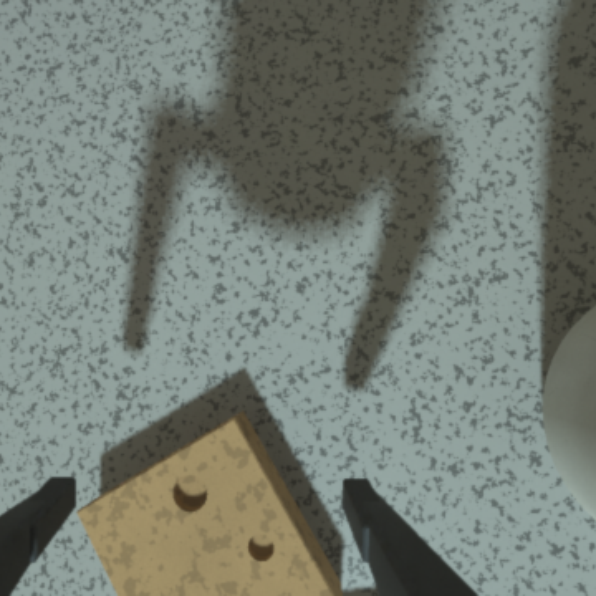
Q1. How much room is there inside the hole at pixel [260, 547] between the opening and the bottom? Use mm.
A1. 3mm

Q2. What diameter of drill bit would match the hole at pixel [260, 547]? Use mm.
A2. 8mm

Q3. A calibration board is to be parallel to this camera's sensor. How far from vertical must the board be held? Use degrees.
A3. 84°

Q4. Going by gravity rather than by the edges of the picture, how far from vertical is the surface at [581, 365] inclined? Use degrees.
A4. 4°

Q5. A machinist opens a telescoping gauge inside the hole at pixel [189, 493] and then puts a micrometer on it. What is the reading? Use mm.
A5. 11mm

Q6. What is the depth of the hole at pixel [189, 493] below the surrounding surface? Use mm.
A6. 4mm

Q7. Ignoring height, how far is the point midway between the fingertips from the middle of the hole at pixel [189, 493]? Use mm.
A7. 13mm

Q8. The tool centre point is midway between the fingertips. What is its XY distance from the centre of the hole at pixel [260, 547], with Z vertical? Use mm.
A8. 24mm

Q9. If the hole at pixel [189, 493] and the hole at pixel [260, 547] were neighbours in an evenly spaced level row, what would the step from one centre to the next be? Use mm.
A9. 26mm

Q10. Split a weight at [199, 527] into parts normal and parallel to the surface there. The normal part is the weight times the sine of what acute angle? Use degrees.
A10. 90°

